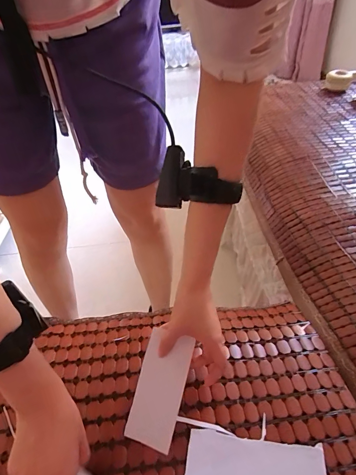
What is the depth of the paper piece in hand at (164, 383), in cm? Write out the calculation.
Edges: (186, 335), (156, 451)
True size ≈ 14.8 cm
Size in the image = sqrt((186 - 156)^2 + (451 - 335)^2) = 120 px
Focal length ≈ 310 px
Depth = focal length * true size / size in the image = 310 * 14.8 / 120 = 38.2 cm
